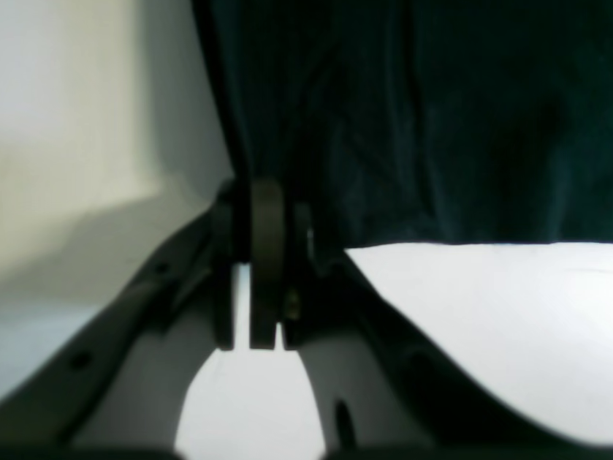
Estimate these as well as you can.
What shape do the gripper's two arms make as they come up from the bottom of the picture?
They slant toward each other and meet, like an upside-down V.
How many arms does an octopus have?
An octopus has eight arms.
Relative to the camera, is the surface at (6, 224) nearer than the surface at (300, 444)?
Yes.
What's the camera depth reading for the surface at (55, 411)?
The depth is 1.9 inches.
Give the 3D distance separating the shirt at (460, 101) and the surface at (300, 444).
It comes to 4.9 inches.
Is the separation between the shirt at (460, 101) and the camera under 7 inches?
Yes.
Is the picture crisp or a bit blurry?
A bit blurry
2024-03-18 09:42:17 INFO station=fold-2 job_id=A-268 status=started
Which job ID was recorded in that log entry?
A-268
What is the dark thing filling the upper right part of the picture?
It is a piece of dark fabric that looks like a garment.
